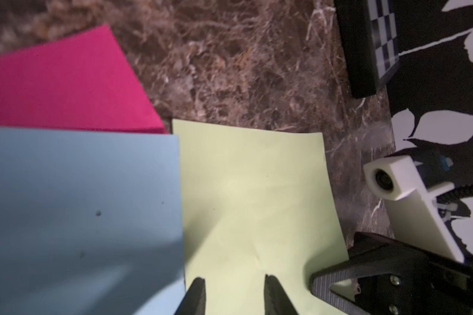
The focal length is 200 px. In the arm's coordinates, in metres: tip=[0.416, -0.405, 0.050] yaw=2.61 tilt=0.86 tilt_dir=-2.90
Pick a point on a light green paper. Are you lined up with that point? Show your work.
Light green paper: at (259, 217)
Where the gripper would land if lowered straight down: (202, 267)
Offset right in the image ≈ 0.047 m
Offset up in the image ≈ 0.023 m
Image right, in the arm's axes = (cos(yaw), sin(yaw)) = (cos(2.61), sin(2.61)) = (-0.862, 0.507)
Image up, in the arm's axes = (-sin(yaw), cos(yaw)) = (-0.507, -0.862)
Move = offset right * image right + offset up * image up = 0.047 * (-0.862, 0.507) + 0.023 * (-0.507, -0.862) = (-0.052, 0.004) m
Target = tip + move = (0.416, -0.405) + (-0.052, 0.004) = (0.364, -0.401) m
Distance to move = sqrt((-0.052)^2 + 0.004^2) = 0.052 m
Lined up (within 0.02 m)? 0.052 >= 0.02, so no
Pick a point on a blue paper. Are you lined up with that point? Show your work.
Blue paper: at (68, 256)
Where the gripper would land if lowered straight down: (202, 267)
Offset right in the image ≈ -0.062 m
Offset up in the image ≈ 0.018 m
Image right, in the arm's axes = (cos(yaw), sin(yaw)) = (cos(2.61), sin(2.61)) = (-0.862, 0.507)
Image up, in the arm's axes = (-sin(yaw), cos(yaw)) = (-0.507, -0.862)
Move = offset right * image right + offset up * image up = -0.062 * (-0.862, 0.507) + 0.018 * (-0.507, -0.862) = (0.044, -0.047) m
Target = tip + move = (0.416, -0.405) + (0.044, -0.047) = (0.460, -0.452) m
Distance to move = sqrt(0.044^2 + (-0.047)^2) = 0.064 m
Lined up (within 0.02 m)? 0.064 >= 0.02, so no
